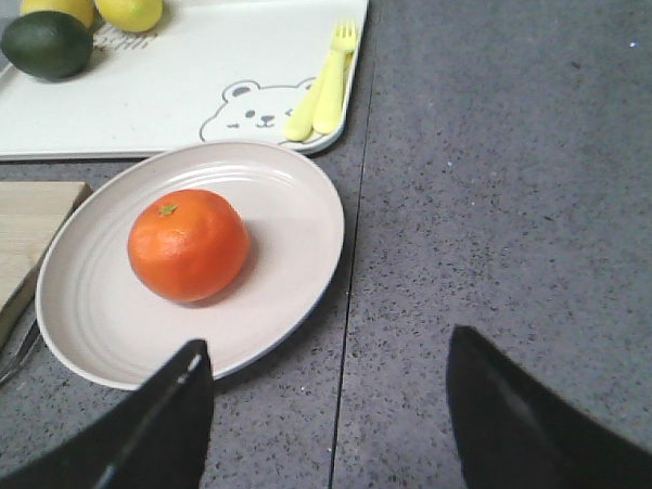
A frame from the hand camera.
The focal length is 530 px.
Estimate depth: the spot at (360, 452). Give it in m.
0.271 meters.

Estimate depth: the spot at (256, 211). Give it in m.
0.385 meters.

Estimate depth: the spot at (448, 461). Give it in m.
0.262 meters.

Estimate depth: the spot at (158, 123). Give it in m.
0.475 meters.

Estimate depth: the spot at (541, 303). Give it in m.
0.308 meters.

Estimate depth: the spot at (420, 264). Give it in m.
0.338 meters.

